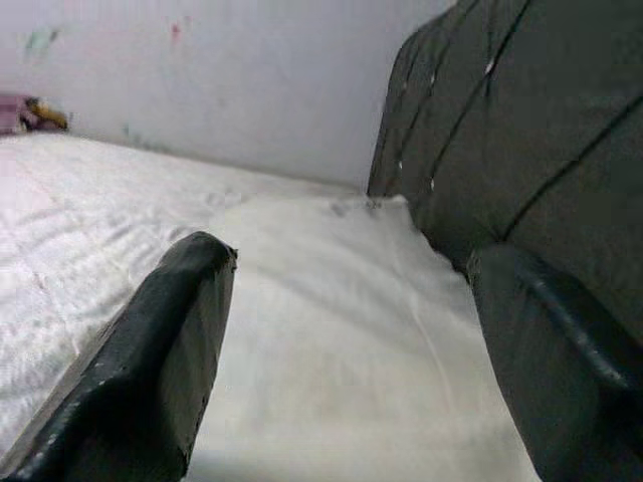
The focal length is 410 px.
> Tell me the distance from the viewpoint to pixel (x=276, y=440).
172 millimeters
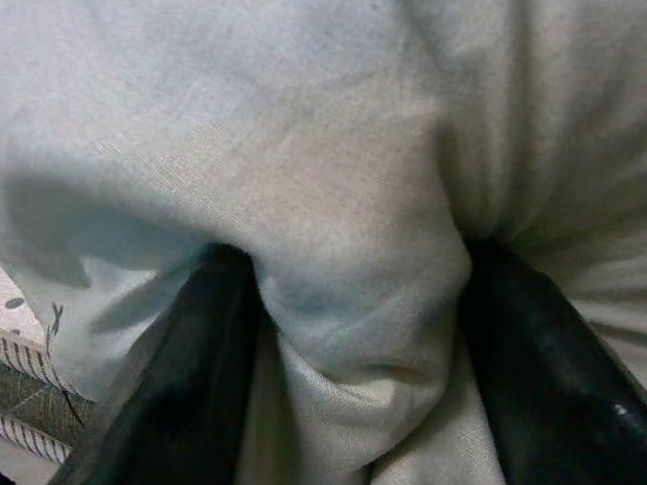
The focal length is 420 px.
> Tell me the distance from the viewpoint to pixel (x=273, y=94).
62 millimeters
